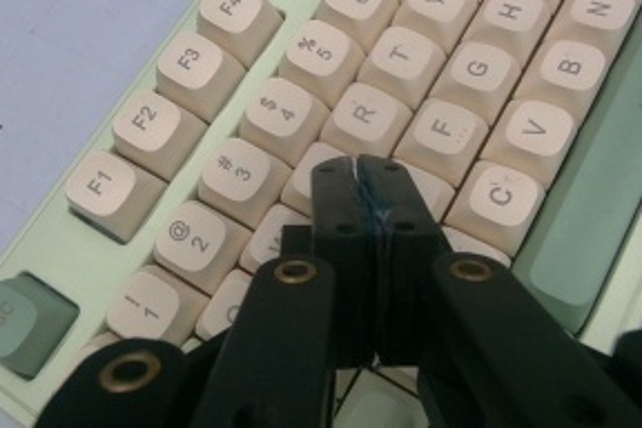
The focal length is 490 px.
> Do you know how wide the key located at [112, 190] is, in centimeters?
My estimate is 2.0 centimeters.
